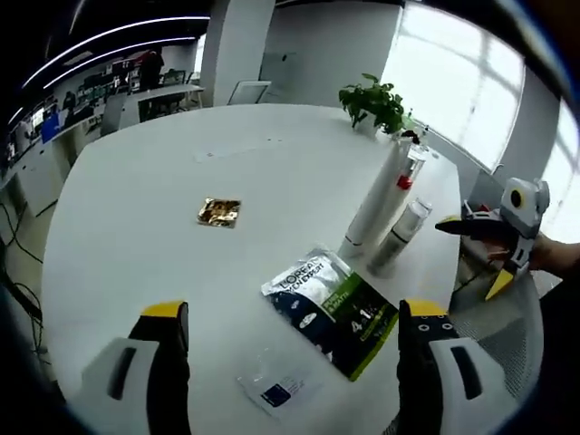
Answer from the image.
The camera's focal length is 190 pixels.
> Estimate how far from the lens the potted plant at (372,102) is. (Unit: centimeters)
I'd say 74.1 cm.
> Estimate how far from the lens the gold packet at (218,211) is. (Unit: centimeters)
I'd say 29.7 cm.
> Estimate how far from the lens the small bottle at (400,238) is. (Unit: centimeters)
I'd say 20.6 cm.
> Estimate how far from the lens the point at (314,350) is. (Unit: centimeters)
I'd say 17.1 cm.
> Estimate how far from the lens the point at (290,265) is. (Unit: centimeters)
I'd say 25.2 cm.
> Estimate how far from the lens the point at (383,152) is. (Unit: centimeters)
I'd say 72.3 cm.
